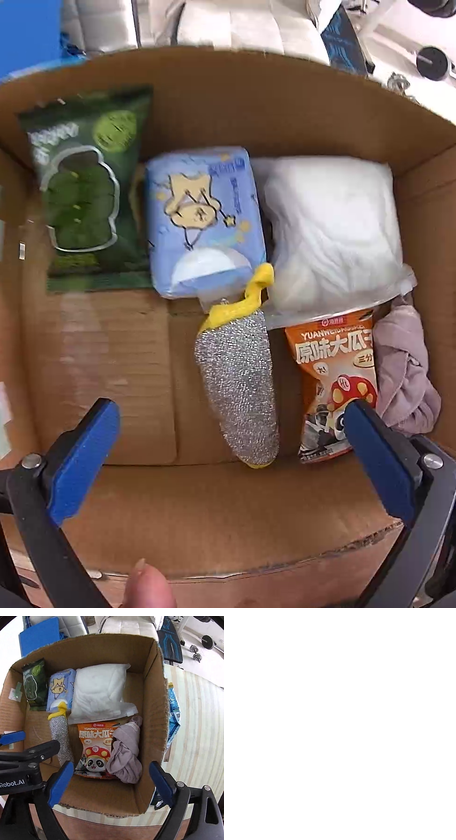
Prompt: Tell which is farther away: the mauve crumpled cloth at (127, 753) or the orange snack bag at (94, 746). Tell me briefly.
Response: The orange snack bag lies farther out.

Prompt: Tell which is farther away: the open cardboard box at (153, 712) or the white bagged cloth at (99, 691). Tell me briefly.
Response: The white bagged cloth lies farther out.

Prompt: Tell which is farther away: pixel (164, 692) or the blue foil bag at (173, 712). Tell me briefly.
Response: The blue foil bag at (173, 712) lies farther out.

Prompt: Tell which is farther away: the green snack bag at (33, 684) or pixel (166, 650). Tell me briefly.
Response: Pixel (166, 650) lies farther out.

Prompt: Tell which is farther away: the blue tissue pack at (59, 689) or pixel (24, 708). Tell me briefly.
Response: Pixel (24, 708) lies farther out.

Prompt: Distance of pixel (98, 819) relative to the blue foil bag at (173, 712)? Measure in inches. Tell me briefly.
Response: Around 13.0 inches.

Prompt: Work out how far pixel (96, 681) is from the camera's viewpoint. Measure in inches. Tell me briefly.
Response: I'd estimate 6.4 inches.

